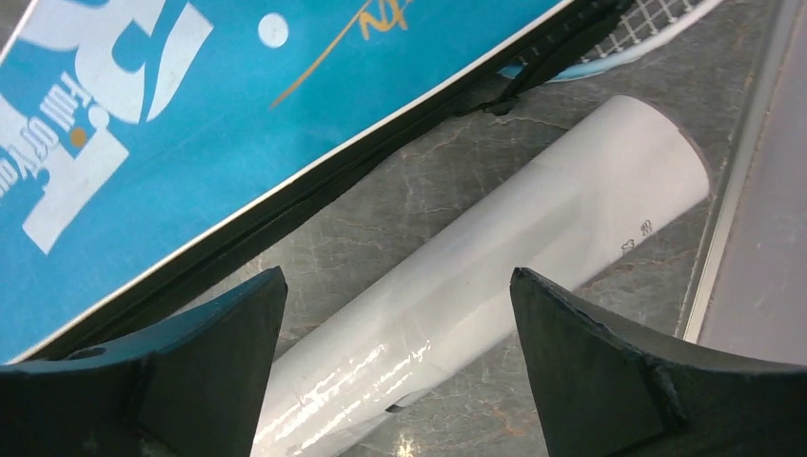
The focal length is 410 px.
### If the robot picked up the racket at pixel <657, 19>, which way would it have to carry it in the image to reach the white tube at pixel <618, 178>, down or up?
down

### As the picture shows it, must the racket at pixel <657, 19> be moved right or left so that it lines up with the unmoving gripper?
left

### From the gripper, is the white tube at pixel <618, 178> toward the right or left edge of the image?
right

